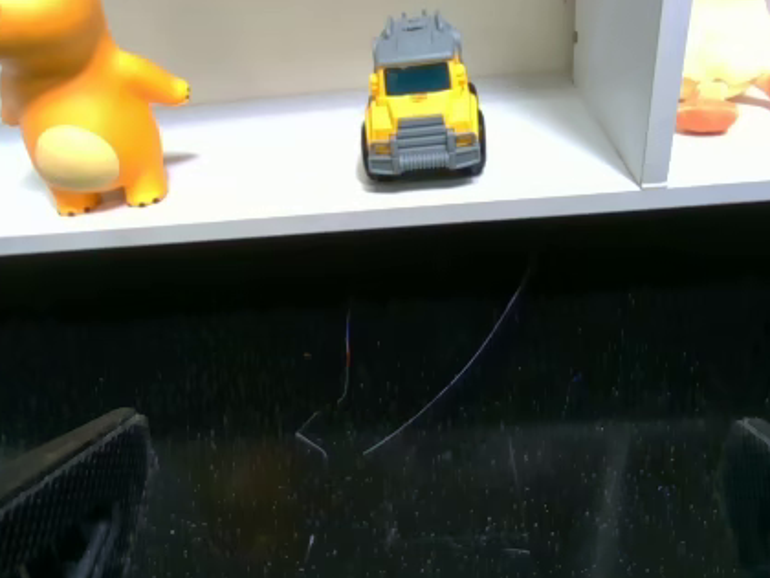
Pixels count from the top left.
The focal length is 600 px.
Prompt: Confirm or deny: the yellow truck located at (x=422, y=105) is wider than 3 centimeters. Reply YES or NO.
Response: YES.

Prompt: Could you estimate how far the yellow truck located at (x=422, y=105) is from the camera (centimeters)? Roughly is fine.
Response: About 29 centimeters from the camera.

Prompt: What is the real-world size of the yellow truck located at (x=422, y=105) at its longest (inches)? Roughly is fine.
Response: My estimate is 4 inches.

